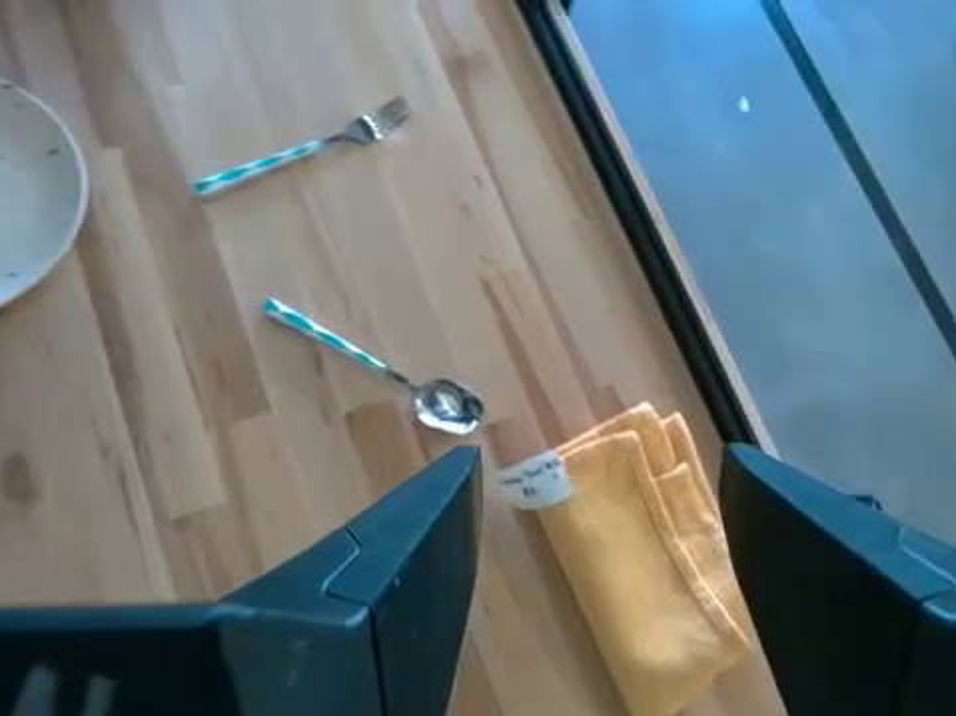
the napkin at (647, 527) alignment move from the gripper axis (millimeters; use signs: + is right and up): [60, -226]
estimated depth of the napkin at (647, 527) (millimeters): 475
